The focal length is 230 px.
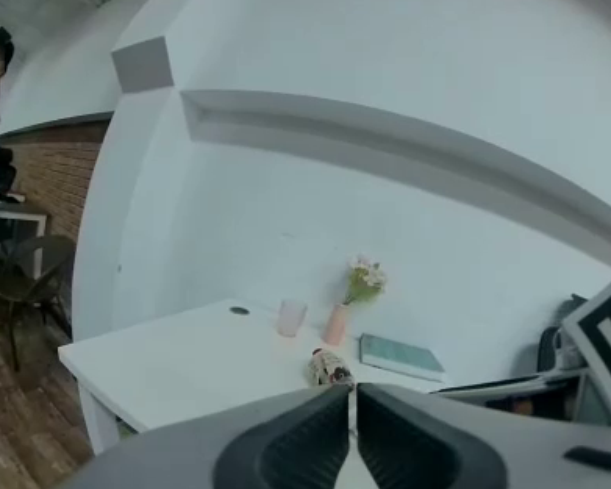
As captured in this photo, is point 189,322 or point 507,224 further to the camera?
point 507,224

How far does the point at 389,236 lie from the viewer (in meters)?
0.75

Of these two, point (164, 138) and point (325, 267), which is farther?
point (164, 138)

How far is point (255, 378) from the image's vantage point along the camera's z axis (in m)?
0.42

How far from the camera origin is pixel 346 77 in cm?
66.8

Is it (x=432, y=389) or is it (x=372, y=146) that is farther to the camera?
(x=372, y=146)

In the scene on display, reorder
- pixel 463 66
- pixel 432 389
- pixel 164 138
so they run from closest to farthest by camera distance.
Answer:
1. pixel 432 389
2. pixel 463 66
3. pixel 164 138

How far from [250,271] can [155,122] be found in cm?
69.6

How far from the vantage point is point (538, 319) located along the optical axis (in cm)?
58.1

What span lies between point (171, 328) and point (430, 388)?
2.185 ft

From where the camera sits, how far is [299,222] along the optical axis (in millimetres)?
840

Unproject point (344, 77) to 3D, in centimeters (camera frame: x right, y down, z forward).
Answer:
(10.7, -53.9, 67.0)

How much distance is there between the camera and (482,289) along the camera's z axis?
0.65 meters

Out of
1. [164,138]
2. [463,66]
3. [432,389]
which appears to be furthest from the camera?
[164,138]

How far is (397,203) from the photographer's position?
29.60 inches

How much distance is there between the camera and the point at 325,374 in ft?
1.33

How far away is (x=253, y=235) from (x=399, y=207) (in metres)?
0.53

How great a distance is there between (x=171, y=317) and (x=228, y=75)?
0.84 meters

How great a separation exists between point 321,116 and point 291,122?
0.434ft

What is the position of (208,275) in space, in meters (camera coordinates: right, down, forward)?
(-0.391, 0.121, 0.929)

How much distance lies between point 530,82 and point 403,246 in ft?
2.49

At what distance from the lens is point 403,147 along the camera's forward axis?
2.484 ft

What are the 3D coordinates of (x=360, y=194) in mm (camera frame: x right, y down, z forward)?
(184, -175, 788)
